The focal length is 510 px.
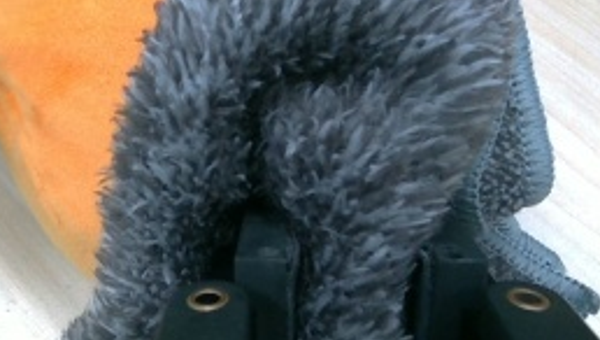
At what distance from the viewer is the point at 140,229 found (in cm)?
8.6

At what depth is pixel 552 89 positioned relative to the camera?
8.33 inches

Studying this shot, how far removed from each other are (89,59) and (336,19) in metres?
0.055

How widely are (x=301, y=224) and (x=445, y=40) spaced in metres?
0.036

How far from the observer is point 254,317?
75 millimetres

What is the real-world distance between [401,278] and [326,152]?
2.3 cm

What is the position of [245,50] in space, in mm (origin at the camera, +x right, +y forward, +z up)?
(-8, 76, 18)

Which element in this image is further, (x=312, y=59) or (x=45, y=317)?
(x=45, y=317)

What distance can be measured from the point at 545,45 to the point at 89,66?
0.625ft

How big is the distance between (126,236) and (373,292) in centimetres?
4.3

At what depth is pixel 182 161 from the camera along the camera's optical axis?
82 millimetres

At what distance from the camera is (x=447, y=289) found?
76mm

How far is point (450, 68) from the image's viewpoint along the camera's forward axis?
75 millimetres

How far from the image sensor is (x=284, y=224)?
0.085 m

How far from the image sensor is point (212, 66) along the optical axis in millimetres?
77

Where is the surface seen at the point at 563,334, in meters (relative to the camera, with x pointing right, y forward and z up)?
(0.033, 0.063, -0.021)

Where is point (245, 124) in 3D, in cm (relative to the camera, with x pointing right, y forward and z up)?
(-0.9, 8.4, 0.7)

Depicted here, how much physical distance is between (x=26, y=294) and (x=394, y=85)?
0.529 ft

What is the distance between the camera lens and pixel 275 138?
0.270 ft

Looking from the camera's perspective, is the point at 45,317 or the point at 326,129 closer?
the point at 326,129
